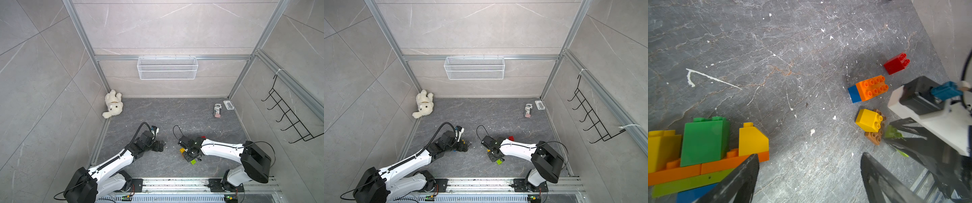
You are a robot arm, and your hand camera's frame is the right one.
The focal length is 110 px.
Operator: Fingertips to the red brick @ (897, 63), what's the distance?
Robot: 31.0 centimetres from the fingertips.
